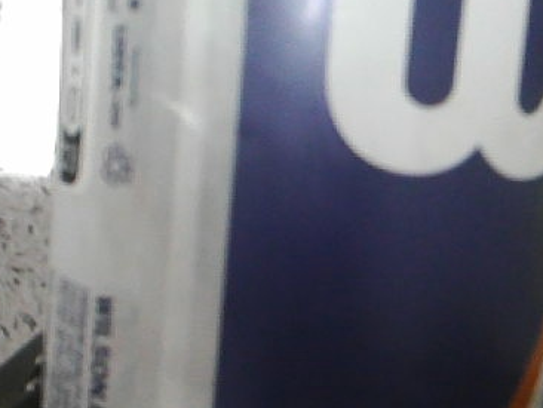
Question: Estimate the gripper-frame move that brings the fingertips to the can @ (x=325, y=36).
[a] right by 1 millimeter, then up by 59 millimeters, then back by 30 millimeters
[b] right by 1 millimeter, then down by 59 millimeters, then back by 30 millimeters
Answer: [a]

